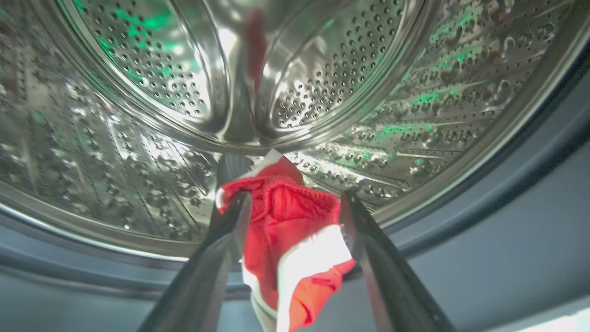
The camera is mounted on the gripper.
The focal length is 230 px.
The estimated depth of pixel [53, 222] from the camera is 15cm.
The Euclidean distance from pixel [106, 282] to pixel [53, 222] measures 6cm.
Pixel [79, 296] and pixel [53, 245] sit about 4cm from each other.
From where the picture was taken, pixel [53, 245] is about 14cm away.
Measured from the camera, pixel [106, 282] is 15cm away.
